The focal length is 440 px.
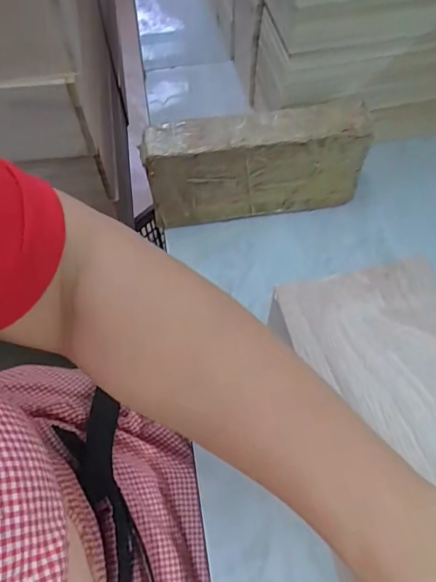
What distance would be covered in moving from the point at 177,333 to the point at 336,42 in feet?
1.030

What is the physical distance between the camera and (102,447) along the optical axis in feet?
1.145

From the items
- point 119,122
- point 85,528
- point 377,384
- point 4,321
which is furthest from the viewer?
point 119,122

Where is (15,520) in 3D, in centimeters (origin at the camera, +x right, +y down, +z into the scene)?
(-7.5, 8.6, 16.3)

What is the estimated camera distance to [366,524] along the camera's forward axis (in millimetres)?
177

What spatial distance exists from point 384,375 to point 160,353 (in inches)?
6.80

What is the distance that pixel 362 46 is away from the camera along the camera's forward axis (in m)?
0.388

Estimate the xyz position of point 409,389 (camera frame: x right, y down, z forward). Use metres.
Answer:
(0.129, 0.066, 0.296)

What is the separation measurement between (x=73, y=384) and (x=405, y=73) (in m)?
0.441

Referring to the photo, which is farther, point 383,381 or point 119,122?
point 119,122

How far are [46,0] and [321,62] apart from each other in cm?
23.8

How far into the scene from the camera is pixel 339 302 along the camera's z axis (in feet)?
1.063

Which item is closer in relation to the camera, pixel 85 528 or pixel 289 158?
pixel 85 528

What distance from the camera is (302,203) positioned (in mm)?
469

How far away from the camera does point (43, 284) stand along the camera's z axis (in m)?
0.186

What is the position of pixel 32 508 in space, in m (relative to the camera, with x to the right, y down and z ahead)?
(-0.073, 0.086, 0.173)

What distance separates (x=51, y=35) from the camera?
40.3 centimetres

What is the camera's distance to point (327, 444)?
0.193 m

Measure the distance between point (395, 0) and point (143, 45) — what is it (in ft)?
1.537

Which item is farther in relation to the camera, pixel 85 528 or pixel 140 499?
pixel 140 499

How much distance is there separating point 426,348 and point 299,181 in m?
0.208

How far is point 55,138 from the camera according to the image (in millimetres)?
466

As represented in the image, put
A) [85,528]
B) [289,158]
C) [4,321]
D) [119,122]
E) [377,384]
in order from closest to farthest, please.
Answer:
1. [4,321]
2. [85,528]
3. [377,384]
4. [289,158]
5. [119,122]
